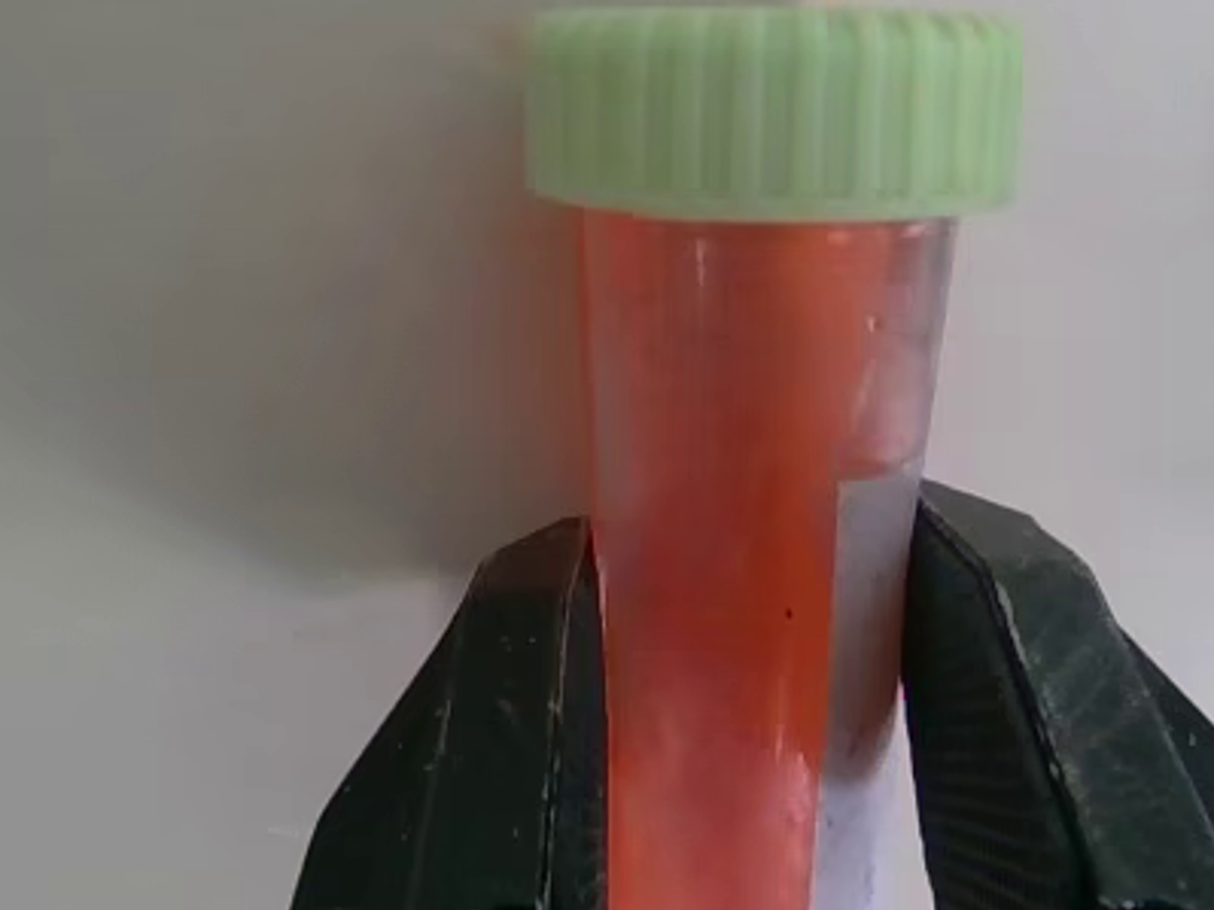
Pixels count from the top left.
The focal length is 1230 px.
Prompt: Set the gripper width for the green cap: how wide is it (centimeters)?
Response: 1.2 centimetres.

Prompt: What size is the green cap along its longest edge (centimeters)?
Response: 3.1 centimetres.

